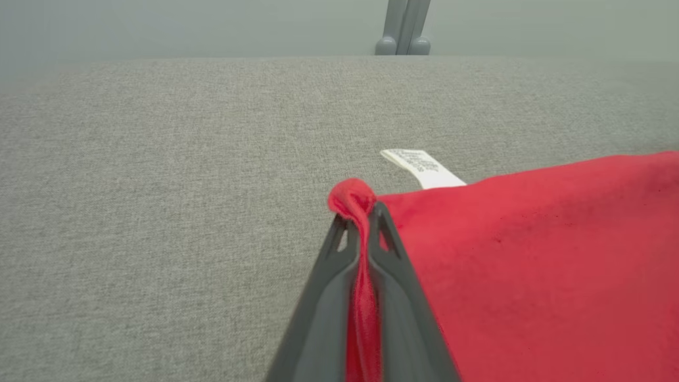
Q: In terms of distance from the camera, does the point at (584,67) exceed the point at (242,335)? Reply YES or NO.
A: YES
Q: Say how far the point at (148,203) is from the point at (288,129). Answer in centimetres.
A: 9.5 cm
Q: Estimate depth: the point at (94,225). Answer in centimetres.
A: 16.9 cm
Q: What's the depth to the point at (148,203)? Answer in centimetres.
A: 17.9 cm
